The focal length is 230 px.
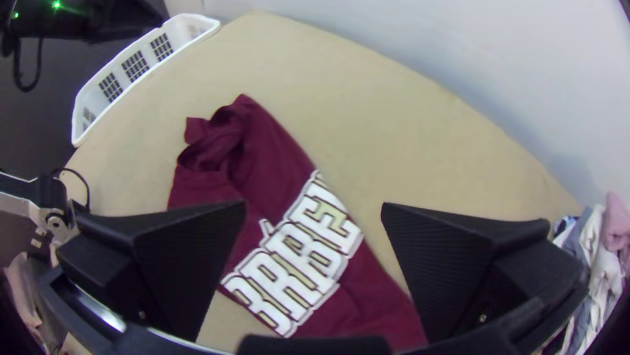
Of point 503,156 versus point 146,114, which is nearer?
point 503,156

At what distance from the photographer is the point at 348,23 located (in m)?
0.465

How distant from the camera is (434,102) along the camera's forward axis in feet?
1.226

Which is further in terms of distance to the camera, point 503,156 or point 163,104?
point 163,104

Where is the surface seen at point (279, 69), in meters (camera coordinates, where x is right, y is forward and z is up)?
(-0.071, 0.419, 0.159)

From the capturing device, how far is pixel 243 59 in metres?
0.443

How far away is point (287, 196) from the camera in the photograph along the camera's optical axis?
28.1 centimetres

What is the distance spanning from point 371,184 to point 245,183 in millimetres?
167

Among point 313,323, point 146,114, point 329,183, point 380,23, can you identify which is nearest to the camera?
point 313,323

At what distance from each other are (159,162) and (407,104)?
43.8 cm

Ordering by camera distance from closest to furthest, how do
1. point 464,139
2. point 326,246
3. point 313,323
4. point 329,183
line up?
point 313,323
point 326,246
point 329,183
point 464,139

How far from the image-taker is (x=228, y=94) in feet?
1.266

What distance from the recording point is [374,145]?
32.5 centimetres

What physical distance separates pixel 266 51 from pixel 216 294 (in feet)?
1.509

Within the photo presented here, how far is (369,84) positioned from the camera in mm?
394

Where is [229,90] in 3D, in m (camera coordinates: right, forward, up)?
(-0.162, 0.391, 0.113)

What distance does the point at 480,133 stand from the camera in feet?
1.109

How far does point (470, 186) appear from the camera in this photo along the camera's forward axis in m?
0.285

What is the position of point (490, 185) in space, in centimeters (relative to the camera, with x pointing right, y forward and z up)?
(28.6, 28.4, -5.6)

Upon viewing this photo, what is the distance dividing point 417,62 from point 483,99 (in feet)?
0.555

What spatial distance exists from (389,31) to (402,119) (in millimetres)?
218

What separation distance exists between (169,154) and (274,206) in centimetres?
20.6

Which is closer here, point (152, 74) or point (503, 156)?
point (503, 156)
